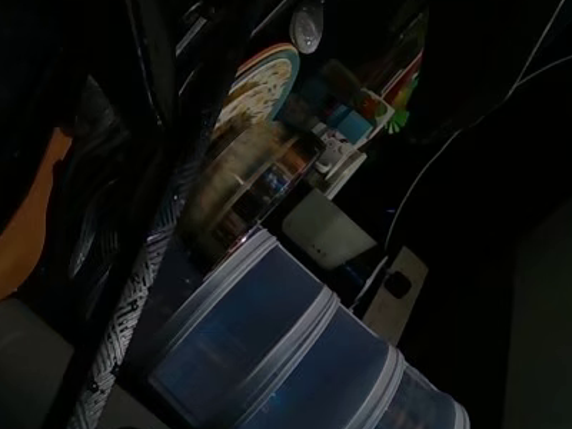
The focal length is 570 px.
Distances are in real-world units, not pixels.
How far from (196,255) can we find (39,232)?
0.15m

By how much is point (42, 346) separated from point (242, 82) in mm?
261

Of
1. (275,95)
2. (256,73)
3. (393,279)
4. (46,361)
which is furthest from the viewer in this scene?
(393,279)

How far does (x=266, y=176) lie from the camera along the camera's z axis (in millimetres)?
485

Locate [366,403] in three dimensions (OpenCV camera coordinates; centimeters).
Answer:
(8.2, 19.4, 57.9)

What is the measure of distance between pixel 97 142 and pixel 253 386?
0.33 metres

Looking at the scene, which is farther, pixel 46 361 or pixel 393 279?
pixel 393 279

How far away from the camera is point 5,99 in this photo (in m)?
0.26

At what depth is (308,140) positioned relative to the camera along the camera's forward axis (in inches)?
21.23

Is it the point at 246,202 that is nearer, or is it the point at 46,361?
the point at 46,361

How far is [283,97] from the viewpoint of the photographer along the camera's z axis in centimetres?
59.2

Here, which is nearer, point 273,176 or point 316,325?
point 273,176

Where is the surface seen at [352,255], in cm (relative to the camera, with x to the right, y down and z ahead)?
(10.5, 6.6, 90.4)

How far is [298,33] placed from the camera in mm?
514

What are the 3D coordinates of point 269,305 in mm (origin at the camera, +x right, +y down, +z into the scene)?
(-19, 103, 637)

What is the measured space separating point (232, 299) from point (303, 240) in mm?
270

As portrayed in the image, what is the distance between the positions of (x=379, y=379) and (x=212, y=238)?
0.822 feet

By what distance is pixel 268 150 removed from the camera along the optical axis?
1.640 feet

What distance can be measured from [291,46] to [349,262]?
467 mm

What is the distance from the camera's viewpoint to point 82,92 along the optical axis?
0.29 meters

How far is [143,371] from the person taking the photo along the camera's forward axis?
0.59 metres

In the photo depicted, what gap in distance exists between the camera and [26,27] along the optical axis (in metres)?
0.23

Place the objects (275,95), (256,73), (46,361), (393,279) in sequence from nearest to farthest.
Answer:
(46,361) → (256,73) → (275,95) → (393,279)
